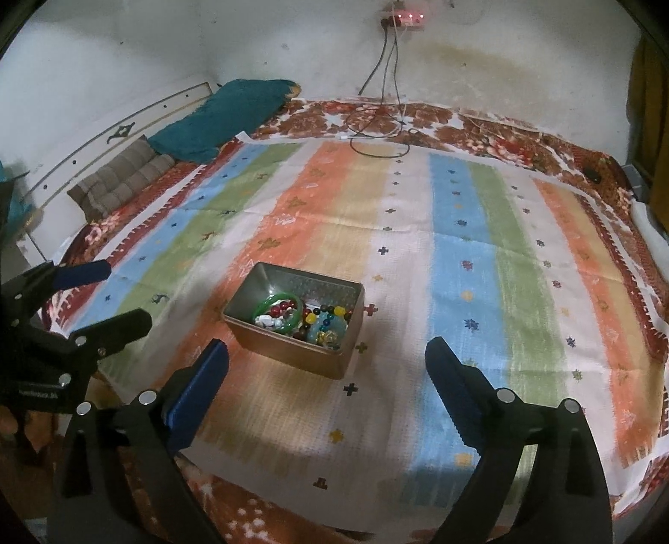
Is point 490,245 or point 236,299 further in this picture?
point 490,245

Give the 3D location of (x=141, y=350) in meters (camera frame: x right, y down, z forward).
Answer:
(-0.279, 0.114, 0.295)

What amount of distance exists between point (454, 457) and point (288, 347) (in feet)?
0.700

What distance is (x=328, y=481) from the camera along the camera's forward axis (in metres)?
0.194

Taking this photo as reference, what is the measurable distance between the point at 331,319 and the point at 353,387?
91mm

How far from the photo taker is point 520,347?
0.281 meters

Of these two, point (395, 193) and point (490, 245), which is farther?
point (395, 193)

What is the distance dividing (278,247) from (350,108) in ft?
2.610

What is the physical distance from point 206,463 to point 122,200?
0.788 m

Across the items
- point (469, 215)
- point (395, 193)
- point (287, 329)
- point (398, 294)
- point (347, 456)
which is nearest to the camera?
point (347, 456)

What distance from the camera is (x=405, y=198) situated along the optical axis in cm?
52.3

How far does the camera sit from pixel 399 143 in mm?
739

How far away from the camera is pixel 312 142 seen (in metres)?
0.758

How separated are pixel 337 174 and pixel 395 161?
172 mm

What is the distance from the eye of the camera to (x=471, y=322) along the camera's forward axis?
31.7cm

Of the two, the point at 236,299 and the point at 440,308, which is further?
the point at 440,308

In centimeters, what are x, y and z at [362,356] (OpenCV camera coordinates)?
(3.3, 10.0, 30.0)

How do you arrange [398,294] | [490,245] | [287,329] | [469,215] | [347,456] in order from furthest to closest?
1. [469,215]
2. [490,245]
3. [398,294]
4. [287,329]
5. [347,456]

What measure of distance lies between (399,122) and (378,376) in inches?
34.39

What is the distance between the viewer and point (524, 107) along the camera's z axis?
70.7cm

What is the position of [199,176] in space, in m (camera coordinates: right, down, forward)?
(-0.398, -0.282, 0.673)

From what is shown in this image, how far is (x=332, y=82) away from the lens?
93.0cm

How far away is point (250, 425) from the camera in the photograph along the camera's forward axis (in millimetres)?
237
